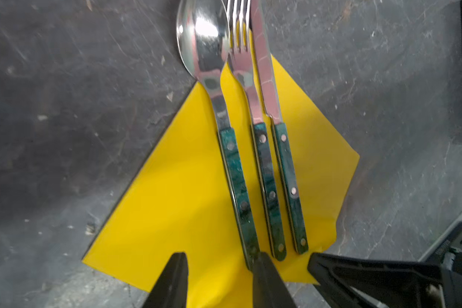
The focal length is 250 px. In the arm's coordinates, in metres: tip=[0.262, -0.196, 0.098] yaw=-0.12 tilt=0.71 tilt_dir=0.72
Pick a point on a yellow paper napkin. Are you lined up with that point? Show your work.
Yellow paper napkin: pixel (177, 205)
Spot straight below the gripper: (153, 210)
Offset right in the image ~ 0.018 m
Offset up in the image ~ 0.002 m
Image right, in the arm's axes = (cos(yaw), sin(yaw)) = (cos(-0.12), sin(-0.12)) = (0.993, -0.120)
Image up, in the arm's axes = (-sin(yaw), cos(yaw)) = (0.120, 0.993)
Move = offset right * image right + offset up * image up = 0.018 * (0.993, -0.120) + 0.002 * (0.120, 0.993) = (0.018, 0.000) m
Target = tip + move = (0.262, -0.196) + (0.018, 0.000) = (0.280, -0.196) m
Length of the move = sqrt(0.018**2 + 0.000**2) = 0.018 m
Lined up (within 0.02 m)? 0.018 < 0.02, so yes
